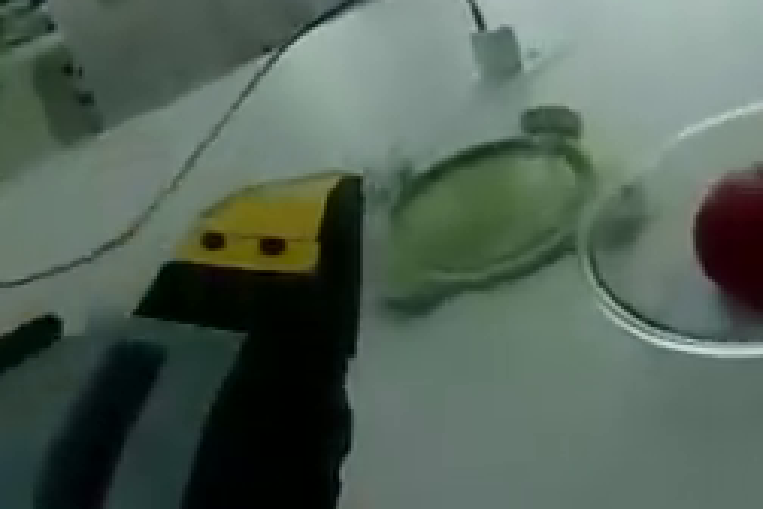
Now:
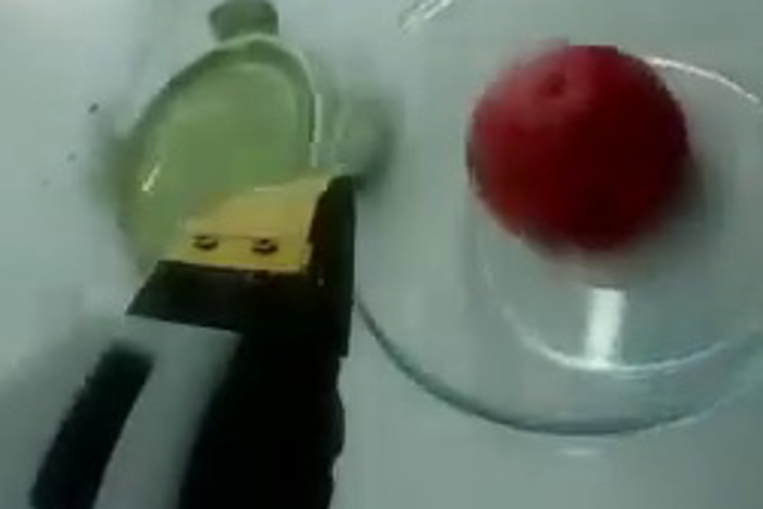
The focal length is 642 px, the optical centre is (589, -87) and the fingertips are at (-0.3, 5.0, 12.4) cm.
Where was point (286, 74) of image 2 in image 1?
[574, 164]
